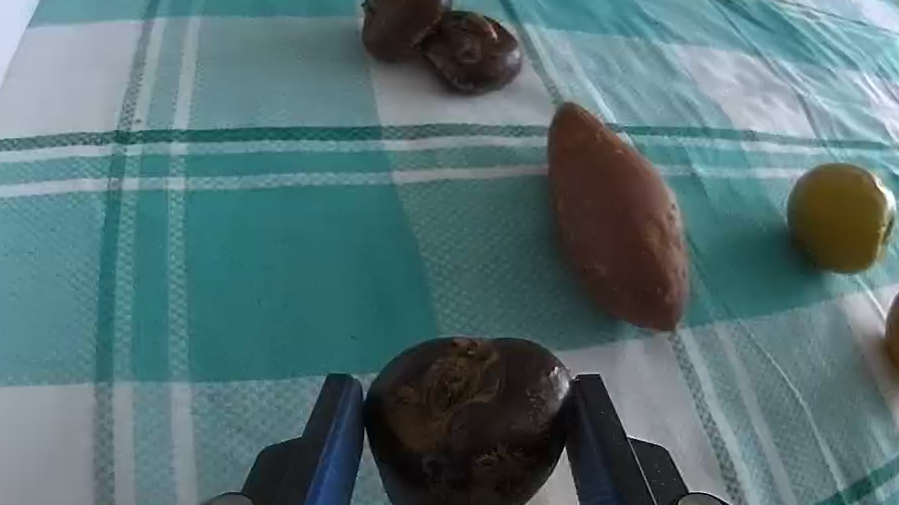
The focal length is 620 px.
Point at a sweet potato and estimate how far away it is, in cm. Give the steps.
Position in the image: (616, 216)
Opposite edges: (555, 232), (676, 202)
Size in the image = sqrt((676 - 555)^2 + (232 - 202)^2) = 125 px
Actual size ≈ 4.0 cm
Distance from the camera = focal length * actual size / size in the image = 620 * 4.0 / 125 = 19.8 cm
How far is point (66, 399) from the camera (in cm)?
13.9
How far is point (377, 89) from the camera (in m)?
0.24
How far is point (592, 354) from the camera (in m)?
0.19
